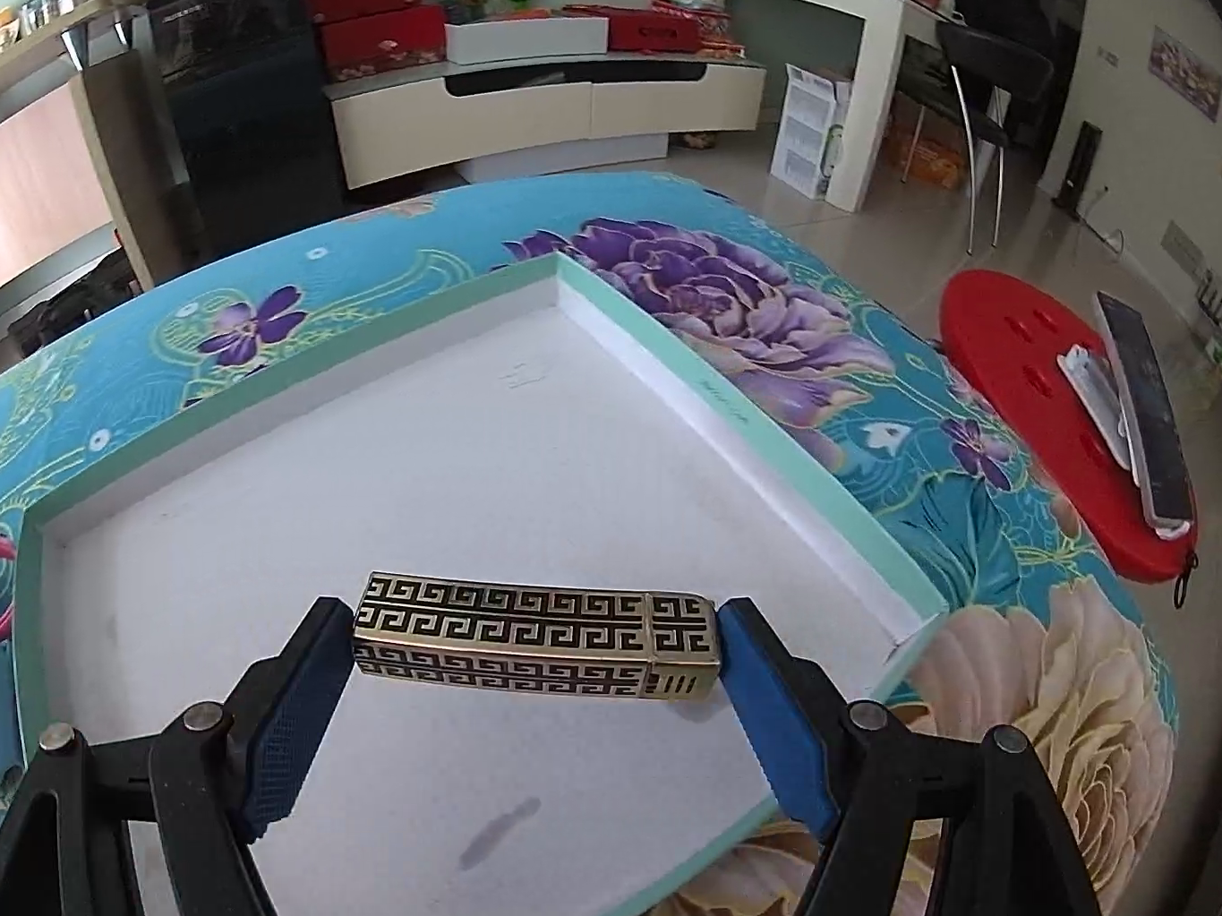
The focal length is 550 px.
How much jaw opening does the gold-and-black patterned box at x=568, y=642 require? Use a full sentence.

A gripper closing on the gold-and-black patterned box at x=568, y=642 needs an opening of about 0.023 m.

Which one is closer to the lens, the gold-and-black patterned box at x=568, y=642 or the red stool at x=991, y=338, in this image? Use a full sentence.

Checking the gold-and-black patterned box at x=568, y=642 against the red stool at x=991, y=338, the one with less depth is the gold-and-black patterned box.

